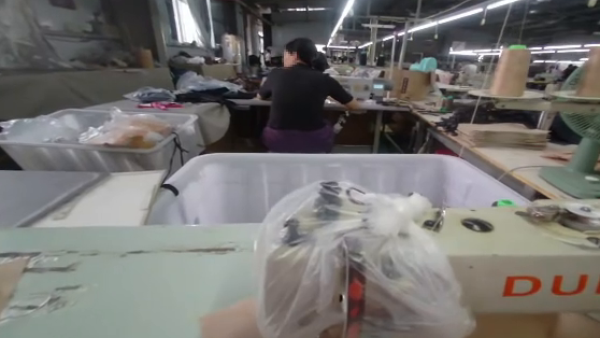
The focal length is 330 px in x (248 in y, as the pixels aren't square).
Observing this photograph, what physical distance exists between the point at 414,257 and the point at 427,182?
1098 mm

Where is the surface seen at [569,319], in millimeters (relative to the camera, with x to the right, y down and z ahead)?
(272, 203, 307)

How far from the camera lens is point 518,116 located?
1.371 meters

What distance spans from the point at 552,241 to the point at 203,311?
0.382 m

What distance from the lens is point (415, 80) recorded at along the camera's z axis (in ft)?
8.535

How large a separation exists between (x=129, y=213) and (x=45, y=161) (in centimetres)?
114.1

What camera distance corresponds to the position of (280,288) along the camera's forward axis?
0.209 m

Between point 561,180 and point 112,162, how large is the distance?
1.636 metres

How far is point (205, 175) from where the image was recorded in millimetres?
1225

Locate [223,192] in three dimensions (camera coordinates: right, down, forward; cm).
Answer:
(-26.3, 11.2, 124.8)

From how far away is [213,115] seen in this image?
6.620ft

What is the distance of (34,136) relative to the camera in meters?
1.565

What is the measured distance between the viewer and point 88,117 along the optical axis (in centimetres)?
192.1

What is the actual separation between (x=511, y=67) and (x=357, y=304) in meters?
0.558

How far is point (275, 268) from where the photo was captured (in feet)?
0.673

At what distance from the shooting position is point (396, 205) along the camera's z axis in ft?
0.684

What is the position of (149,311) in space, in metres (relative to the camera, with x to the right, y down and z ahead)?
(-0.169, 0.216, 0.418)
